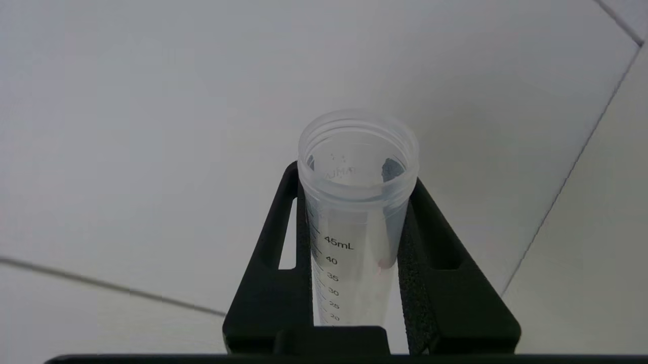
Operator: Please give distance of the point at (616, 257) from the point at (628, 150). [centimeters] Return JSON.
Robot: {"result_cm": 10.8}
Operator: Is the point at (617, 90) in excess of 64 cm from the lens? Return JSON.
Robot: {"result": false}
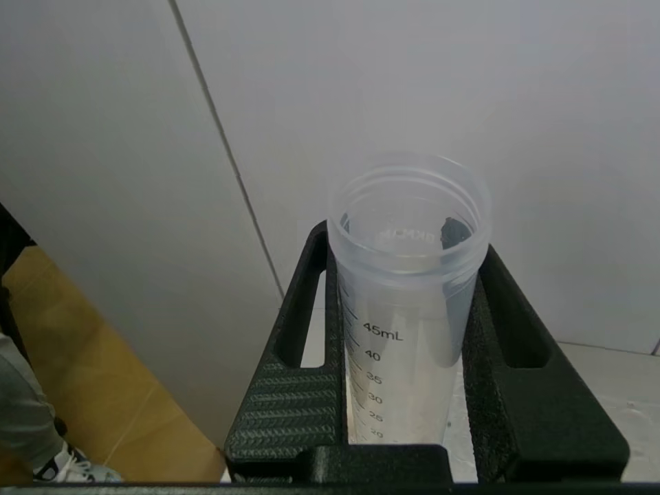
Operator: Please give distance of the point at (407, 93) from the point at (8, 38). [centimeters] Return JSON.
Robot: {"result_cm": 36.6}
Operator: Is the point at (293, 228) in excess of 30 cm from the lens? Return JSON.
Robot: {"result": true}
